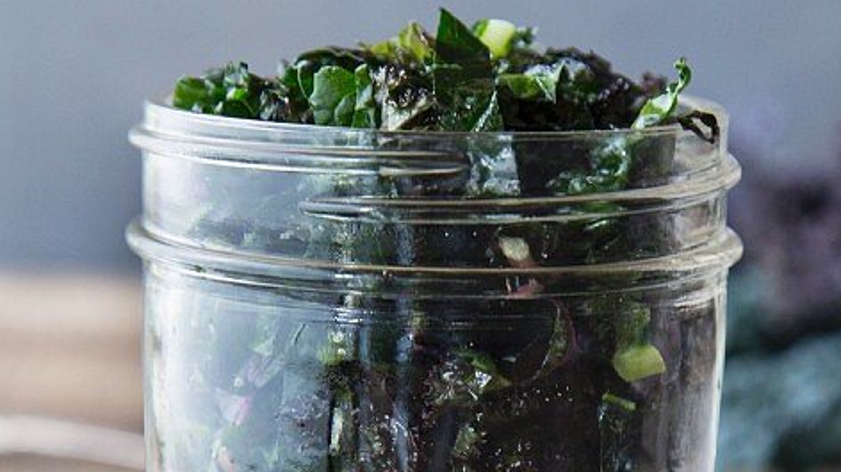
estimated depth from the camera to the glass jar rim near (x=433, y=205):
35.2 centimetres
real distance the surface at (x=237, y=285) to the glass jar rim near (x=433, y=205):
3.3 centimetres
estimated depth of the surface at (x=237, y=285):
36.8 centimetres
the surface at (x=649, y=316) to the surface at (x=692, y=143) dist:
2.5 centimetres
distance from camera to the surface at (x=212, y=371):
37.3 centimetres
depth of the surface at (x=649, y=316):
36.9 centimetres
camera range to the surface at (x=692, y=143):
37.0 centimetres
